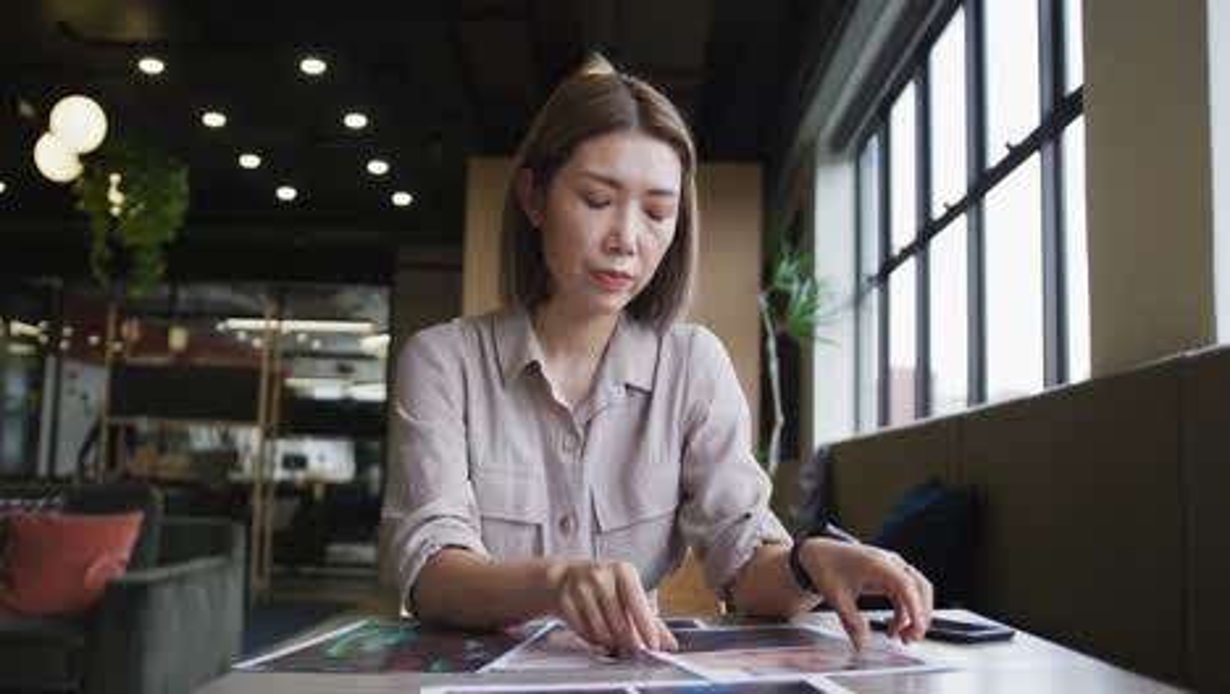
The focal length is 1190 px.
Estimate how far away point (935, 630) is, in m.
0.989
